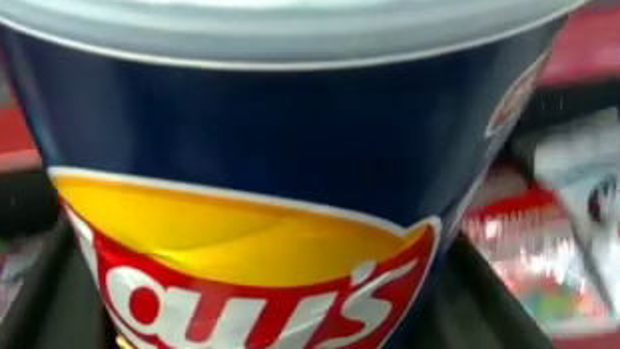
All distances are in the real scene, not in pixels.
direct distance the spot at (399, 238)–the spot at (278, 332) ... 1.7 cm
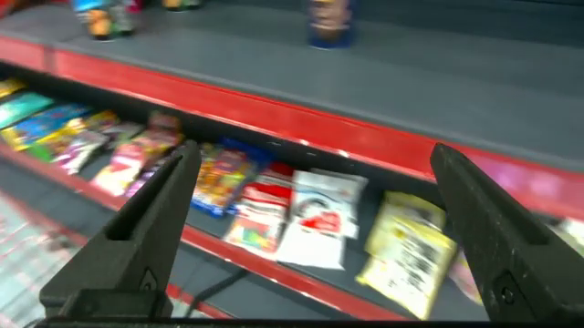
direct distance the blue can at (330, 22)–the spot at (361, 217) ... 44.8 cm
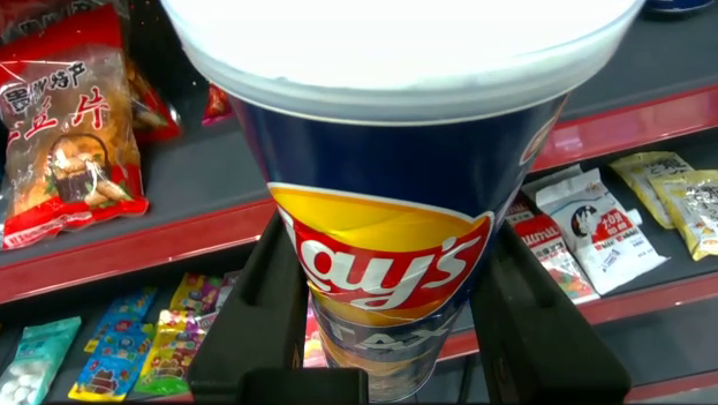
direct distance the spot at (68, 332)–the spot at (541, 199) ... 101.1 cm
